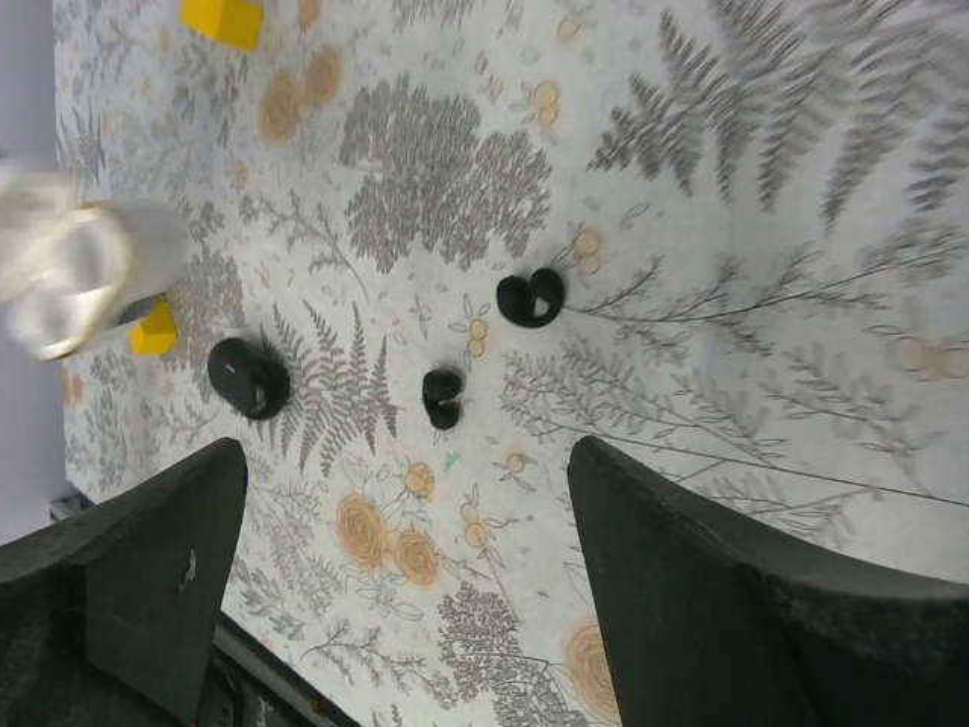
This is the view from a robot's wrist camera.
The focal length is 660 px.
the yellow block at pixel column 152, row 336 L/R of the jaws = Left.
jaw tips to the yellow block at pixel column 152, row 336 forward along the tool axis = 9 in.
